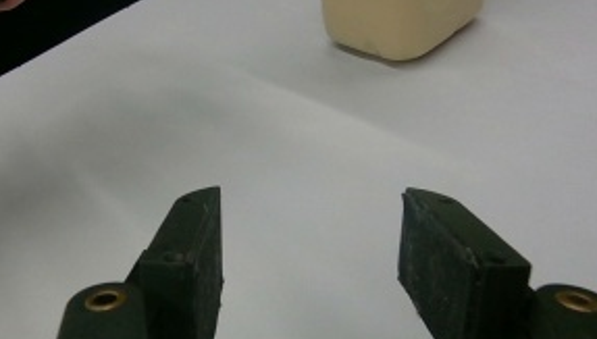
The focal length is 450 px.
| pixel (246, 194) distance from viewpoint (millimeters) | 226 |
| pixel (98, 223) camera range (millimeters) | 234 |
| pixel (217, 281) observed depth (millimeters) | 90 |
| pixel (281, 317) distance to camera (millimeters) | 170 |
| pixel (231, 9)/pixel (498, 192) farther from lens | pixel (231, 9) |
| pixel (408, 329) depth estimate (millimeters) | 156 |
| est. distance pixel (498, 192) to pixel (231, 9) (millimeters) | 300 |
